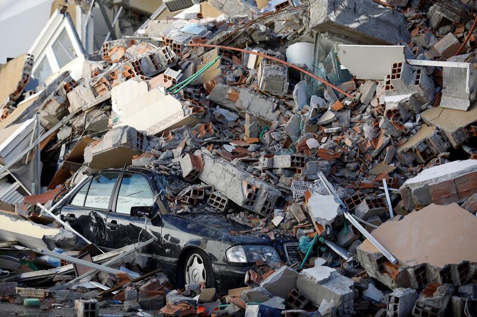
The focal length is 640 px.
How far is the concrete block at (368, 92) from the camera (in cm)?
982.0
